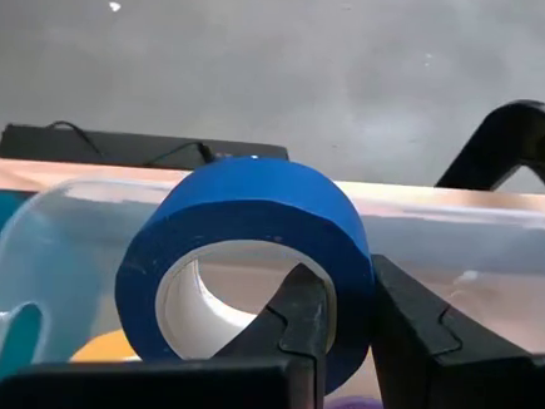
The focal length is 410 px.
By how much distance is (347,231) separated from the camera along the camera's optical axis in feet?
0.28

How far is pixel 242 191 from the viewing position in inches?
3.56

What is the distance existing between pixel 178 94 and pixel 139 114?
13.4cm

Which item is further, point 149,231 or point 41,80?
point 41,80

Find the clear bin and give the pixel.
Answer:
(422, 236)

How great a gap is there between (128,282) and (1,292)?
65 mm

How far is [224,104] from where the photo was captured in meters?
1.28

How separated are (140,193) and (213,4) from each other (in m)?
1.48

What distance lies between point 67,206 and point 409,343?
4.78 inches

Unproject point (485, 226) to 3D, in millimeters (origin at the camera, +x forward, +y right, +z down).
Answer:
(178, 98, 10)

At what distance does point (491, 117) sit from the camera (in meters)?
0.20

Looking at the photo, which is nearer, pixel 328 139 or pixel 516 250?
pixel 516 250

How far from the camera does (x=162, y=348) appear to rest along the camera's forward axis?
0.345 feet

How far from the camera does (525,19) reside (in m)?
1.32

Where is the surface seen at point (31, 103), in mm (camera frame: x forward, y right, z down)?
(1358, -756, -320)

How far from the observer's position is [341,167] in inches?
45.46

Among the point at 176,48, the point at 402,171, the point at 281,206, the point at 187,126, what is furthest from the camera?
the point at 176,48

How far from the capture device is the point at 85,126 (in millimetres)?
1300
